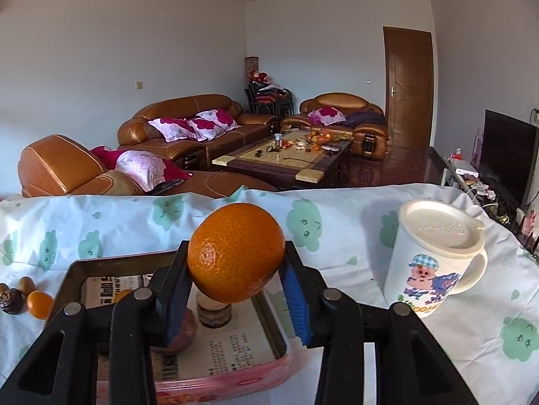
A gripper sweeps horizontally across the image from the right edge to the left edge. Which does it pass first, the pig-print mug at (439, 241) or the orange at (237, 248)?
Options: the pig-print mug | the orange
the pig-print mug
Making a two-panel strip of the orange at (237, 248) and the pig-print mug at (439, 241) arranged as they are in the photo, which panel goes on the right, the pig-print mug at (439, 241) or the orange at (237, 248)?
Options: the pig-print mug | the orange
the pig-print mug
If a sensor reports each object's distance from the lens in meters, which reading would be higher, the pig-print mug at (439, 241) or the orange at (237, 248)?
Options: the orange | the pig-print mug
the pig-print mug
